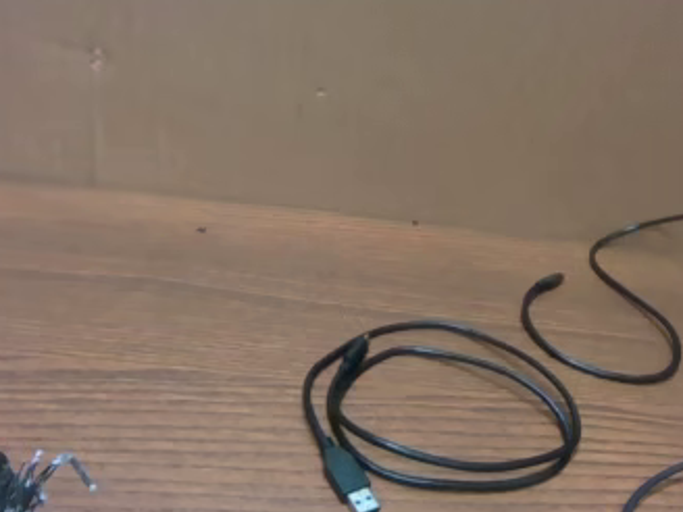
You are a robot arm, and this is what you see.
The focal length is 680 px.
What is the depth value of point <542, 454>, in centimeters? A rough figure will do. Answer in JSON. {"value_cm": 37}
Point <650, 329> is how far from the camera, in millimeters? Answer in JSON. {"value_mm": 521}
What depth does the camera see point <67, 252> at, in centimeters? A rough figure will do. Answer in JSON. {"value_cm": 52}
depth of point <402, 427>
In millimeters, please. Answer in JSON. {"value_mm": 387}
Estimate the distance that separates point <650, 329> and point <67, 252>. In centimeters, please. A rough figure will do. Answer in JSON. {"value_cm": 45}
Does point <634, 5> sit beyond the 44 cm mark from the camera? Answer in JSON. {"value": true}
